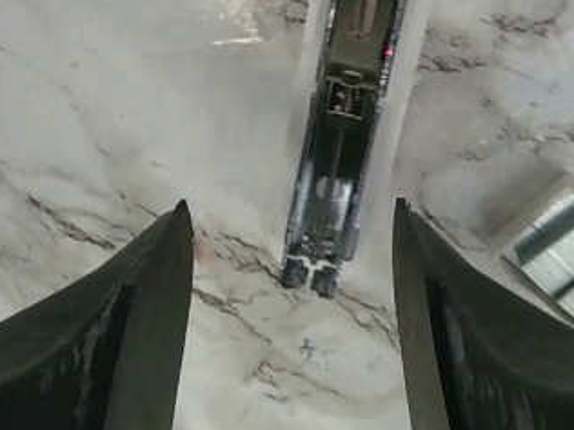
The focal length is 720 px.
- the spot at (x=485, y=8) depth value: 174mm
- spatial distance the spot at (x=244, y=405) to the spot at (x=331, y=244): 92mm
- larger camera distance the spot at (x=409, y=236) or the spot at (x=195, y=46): the spot at (x=195, y=46)
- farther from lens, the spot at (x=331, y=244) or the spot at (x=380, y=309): the spot at (x=380, y=309)
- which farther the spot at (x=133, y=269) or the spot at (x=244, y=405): the spot at (x=244, y=405)
